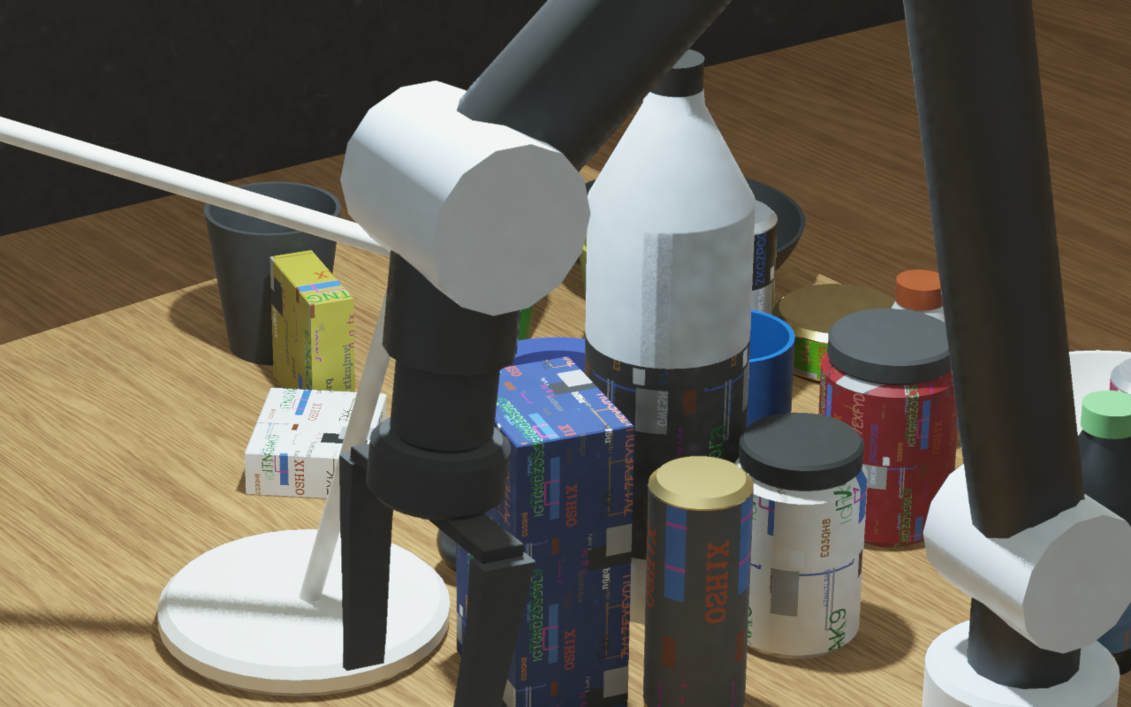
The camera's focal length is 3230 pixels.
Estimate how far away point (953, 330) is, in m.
1.545
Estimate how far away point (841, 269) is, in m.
4.414
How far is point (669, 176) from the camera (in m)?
1.653
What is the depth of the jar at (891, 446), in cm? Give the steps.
Real size ≈ 13.5 cm
Endpoints: (874, 309), (904, 545)
Size in the image = √((904 − 874)² + (545 − 309)²) = 238 px
Distance = focal length × real size ÷ size in the image = 3230 × 13.5 ÷ 238 = 183.2 cm
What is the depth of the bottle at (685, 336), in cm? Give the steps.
Real size ≈ 8.7 cm
Endpoints: (585, 334), (749, 338)
Size in the image = √((749 − 585)² + (338 − 334)²) = 164 px
Distance = focal length × real size ÷ size in the image = 3230 × 8.7 ÷ 164 = 171.3 cm
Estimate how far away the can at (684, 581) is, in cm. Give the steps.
Real size ≈ 5.2 cm
Endpoints: (646, 580), (750, 583)
Size in the image = √((750 − 646)² + (583 − 580)²) = 104 px
Distance = focal length × real size ÷ size in the image = 3230 × 5.2 ÷ 104 = 161.5 cm
